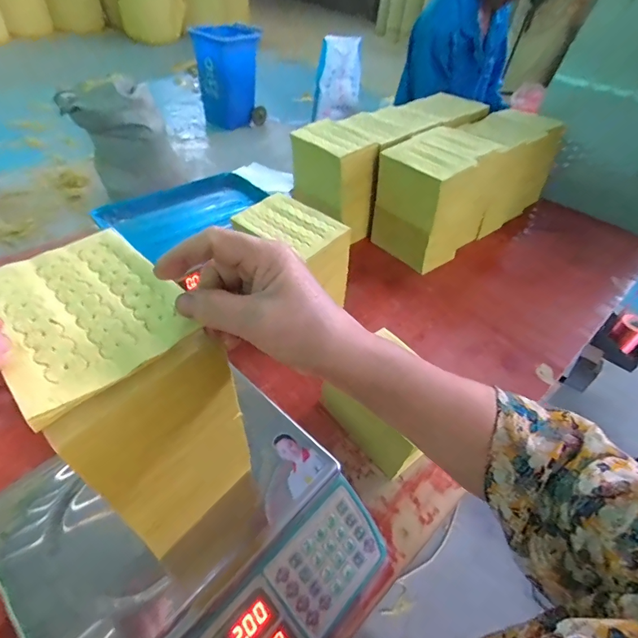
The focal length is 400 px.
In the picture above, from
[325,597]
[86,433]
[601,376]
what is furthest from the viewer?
[601,376]

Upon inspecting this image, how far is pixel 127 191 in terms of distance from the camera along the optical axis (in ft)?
7.536

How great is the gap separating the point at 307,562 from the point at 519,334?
59.6 centimetres

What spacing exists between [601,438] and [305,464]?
0.275 metres

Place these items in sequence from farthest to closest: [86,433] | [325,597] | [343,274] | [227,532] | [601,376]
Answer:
[601,376]
[343,274]
[227,532]
[325,597]
[86,433]

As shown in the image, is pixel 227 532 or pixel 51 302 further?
pixel 227 532

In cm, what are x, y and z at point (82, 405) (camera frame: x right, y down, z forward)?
(-13.4, 4.9, 22.5)

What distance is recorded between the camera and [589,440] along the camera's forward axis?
0.996 ft

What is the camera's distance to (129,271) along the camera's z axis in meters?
0.305

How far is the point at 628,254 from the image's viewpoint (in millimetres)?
1037

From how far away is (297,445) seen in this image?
456mm

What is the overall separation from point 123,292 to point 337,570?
0.349 m

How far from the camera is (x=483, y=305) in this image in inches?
32.38

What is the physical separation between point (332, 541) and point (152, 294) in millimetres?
320

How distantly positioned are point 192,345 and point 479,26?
1.423m

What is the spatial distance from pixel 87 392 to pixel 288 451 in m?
0.269

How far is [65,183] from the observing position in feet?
7.797

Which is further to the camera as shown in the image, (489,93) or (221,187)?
(489,93)

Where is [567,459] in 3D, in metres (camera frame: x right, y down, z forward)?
(0.193, 0.109, 0.308)

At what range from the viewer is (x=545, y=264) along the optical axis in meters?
0.969

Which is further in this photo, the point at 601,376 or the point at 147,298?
the point at 601,376

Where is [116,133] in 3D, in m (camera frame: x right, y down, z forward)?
(-1.055, -0.964, 2.062)

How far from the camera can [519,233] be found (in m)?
1.046
